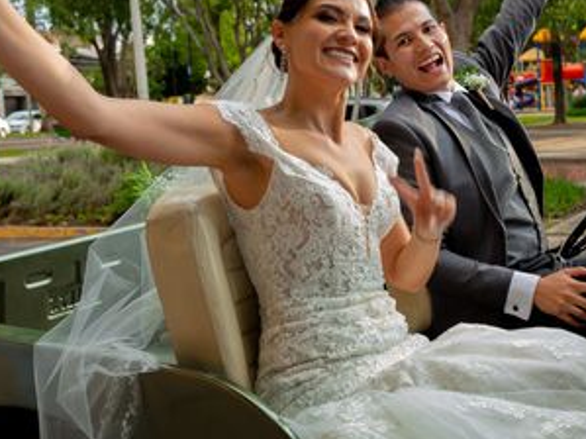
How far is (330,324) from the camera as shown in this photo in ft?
7.85

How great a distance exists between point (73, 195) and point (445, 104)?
1146 cm

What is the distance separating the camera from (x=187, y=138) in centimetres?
226

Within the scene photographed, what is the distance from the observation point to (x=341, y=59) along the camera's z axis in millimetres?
2529

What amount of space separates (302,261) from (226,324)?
23cm

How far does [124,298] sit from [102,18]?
2943 cm

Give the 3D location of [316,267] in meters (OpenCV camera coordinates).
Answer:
(0.05, 0.10, 2.40)

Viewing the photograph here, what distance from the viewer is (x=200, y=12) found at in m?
28.3

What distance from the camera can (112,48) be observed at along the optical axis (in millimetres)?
34901

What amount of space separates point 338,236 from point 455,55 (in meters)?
1.65

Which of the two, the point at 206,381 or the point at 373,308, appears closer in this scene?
the point at 206,381

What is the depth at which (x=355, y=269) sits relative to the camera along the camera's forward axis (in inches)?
96.9

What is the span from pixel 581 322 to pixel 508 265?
0.45 meters

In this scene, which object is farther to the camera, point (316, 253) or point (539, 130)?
point (539, 130)

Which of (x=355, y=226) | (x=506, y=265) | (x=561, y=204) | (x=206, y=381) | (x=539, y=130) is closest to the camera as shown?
(x=206, y=381)

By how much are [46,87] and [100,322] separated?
64cm

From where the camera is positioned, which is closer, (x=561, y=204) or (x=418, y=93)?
(x=418, y=93)

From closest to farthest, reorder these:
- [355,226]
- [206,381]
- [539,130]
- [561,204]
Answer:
[206,381]
[355,226]
[561,204]
[539,130]

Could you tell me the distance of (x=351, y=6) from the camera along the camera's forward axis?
2.55 metres

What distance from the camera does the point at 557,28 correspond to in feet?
110

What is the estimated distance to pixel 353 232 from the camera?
2454 mm

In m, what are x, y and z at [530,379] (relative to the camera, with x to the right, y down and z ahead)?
(0.48, 0.32, 2.21)

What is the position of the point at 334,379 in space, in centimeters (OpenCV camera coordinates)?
(9, 33, 234)
